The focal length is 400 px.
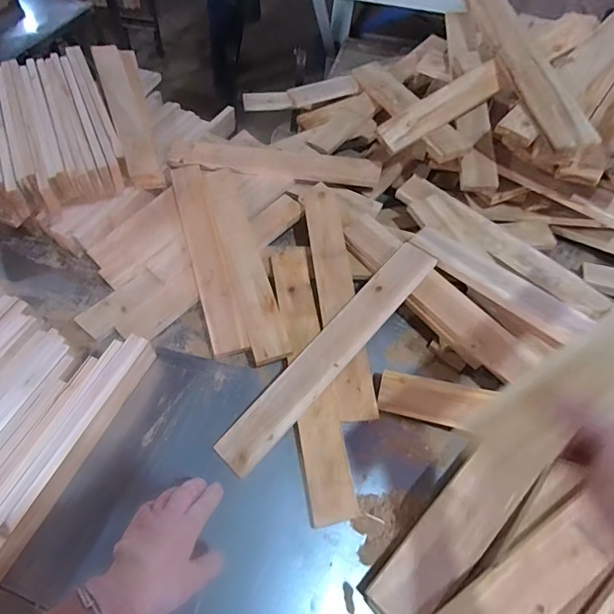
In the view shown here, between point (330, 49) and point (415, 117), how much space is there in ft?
5.28

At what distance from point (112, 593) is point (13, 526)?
23.5cm

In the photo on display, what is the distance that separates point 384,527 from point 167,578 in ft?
1.12

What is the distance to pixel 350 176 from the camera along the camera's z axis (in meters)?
0.95

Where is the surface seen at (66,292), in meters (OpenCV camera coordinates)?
(-0.523, -0.032, 0.808)

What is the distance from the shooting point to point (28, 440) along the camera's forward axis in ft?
1.86

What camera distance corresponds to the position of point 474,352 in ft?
2.46

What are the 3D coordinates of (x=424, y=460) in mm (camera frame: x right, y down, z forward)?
(183, 250, 698)

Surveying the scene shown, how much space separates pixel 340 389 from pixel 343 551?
0.783ft

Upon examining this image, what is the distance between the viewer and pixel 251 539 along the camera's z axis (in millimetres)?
600

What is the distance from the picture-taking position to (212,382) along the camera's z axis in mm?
725

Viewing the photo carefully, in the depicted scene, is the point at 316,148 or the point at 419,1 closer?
the point at 316,148

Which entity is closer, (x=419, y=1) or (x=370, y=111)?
(x=370, y=111)

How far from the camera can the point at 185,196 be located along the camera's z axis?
88.4 centimetres

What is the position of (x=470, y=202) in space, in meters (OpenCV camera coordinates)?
(0.385, -0.255, 1.041)

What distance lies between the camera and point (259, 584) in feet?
1.87

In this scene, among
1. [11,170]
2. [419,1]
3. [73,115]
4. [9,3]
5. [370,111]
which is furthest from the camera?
[9,3]

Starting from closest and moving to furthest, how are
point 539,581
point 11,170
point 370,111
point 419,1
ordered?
point 539,581 → point 11,170 → point 370,111 → point 419,1

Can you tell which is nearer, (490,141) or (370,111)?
(490,141)

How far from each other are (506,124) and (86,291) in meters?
0.93

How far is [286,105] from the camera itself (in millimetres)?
1209

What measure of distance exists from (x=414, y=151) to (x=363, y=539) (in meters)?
0.83

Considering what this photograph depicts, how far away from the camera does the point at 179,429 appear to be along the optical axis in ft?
2.21
